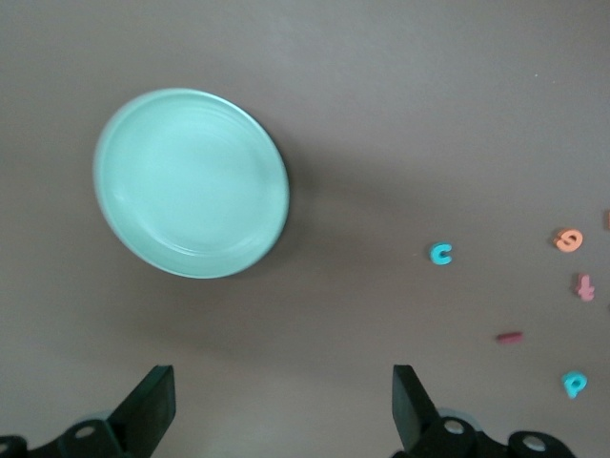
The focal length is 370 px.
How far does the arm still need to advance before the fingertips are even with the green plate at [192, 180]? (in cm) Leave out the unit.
24.0
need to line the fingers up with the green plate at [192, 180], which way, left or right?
left
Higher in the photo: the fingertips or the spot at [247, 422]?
the fingertips
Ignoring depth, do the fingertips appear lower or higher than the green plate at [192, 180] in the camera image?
lower
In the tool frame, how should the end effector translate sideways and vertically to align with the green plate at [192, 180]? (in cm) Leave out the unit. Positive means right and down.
[-11.4, -9.8]
